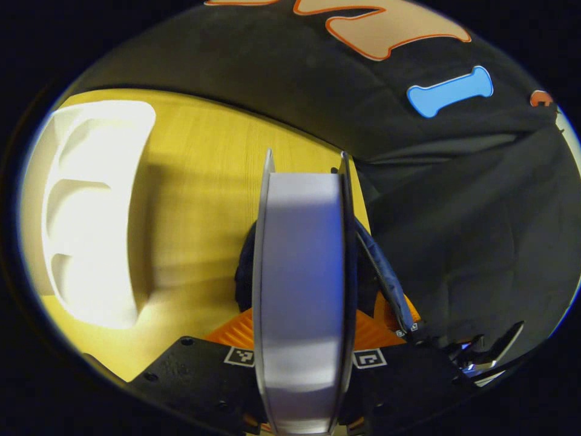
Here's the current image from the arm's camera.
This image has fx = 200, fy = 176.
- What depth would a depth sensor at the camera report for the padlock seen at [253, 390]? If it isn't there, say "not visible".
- not visible
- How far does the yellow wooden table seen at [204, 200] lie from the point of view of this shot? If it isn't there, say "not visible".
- 32.5 cm
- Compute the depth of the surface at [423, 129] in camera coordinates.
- 40.8 cm
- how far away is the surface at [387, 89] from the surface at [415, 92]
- 7.0 cm
